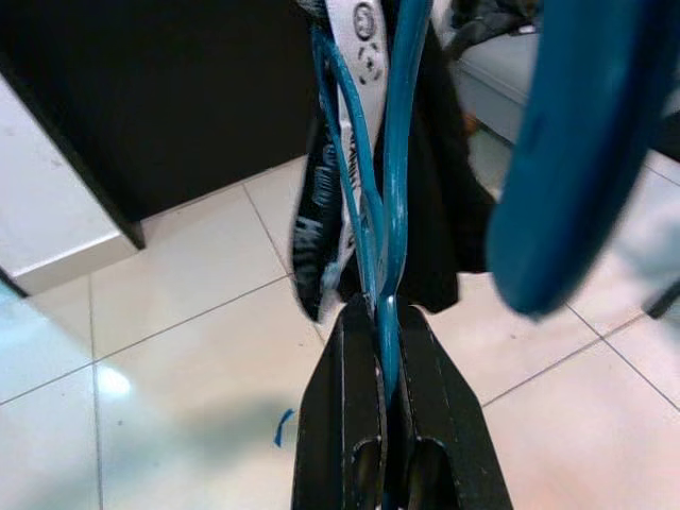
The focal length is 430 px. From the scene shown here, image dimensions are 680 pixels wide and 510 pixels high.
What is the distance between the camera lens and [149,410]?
36.63 inches

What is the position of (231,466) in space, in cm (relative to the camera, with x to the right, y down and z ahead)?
(-20.6, 42.8, 83.6)

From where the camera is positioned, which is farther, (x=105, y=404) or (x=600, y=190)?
(x=105, y=404)

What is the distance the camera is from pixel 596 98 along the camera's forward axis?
6.1 cm

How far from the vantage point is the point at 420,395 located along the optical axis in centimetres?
7.0

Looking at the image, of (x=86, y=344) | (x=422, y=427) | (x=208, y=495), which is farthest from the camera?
(x=86, y=344)

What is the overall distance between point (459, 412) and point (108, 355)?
1.137 meters

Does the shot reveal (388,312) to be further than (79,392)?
No

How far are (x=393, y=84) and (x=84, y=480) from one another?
1060 mm

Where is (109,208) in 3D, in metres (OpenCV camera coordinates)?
(-0.600, -0.102, 1.140)

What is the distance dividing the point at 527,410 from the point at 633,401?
19.4cm

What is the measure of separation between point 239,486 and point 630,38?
3.033 feet

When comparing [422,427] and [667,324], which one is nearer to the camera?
[422,427]

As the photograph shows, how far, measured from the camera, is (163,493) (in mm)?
824

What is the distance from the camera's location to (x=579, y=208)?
80mm

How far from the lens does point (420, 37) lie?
0.271 feet

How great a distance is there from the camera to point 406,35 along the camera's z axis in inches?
3.26

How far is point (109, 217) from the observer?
1.154 m

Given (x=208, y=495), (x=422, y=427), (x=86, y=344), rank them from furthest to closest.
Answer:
(x=86, y=344), (x=208, y=495), (x=422, y=427)

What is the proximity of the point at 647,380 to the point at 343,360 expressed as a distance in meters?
0.984

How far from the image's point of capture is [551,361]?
0.874 m

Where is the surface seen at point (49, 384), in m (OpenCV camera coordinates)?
(-0.679, 0.324, 1.016)
